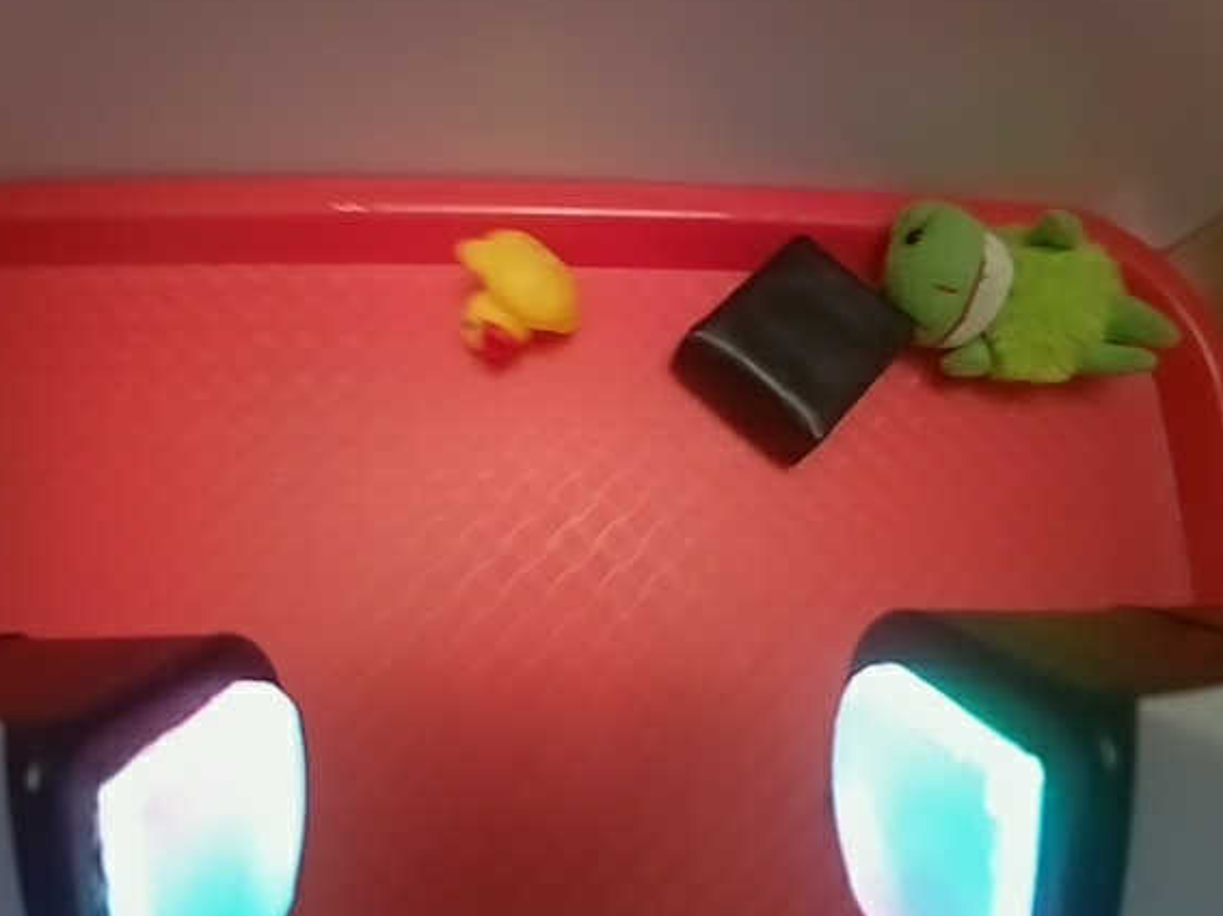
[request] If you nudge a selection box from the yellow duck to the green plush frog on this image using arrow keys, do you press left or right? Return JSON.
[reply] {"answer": "right"}
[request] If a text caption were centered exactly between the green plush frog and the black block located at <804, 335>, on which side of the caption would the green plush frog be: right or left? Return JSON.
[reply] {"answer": "right"}
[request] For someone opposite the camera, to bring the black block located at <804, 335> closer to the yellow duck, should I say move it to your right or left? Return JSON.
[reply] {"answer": "right"}
